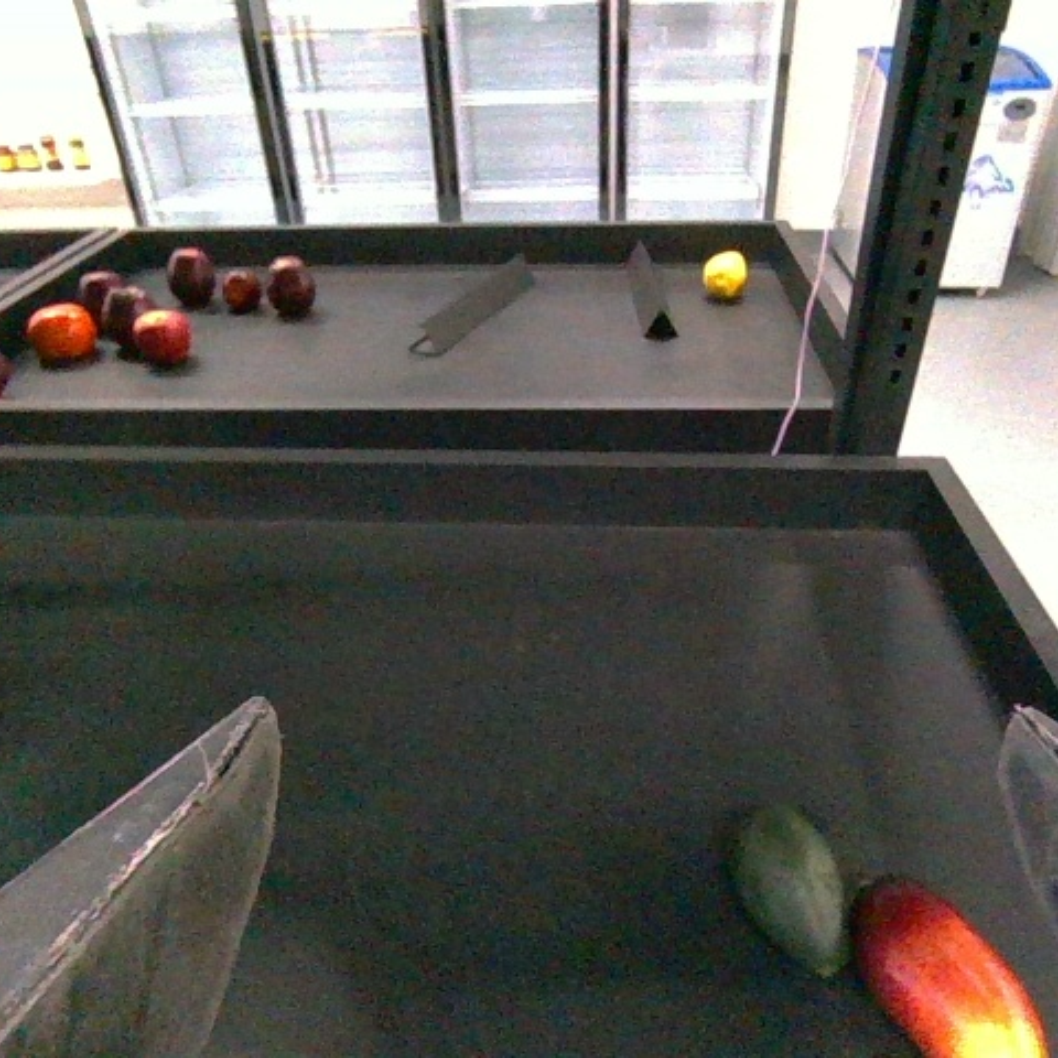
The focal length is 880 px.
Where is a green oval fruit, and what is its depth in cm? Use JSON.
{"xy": [790, 882], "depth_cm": 48.2}
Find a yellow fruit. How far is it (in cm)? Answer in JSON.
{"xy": [726, 270], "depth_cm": 136.5}
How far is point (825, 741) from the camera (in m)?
0.631
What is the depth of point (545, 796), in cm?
58.9
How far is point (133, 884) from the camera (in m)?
0.071
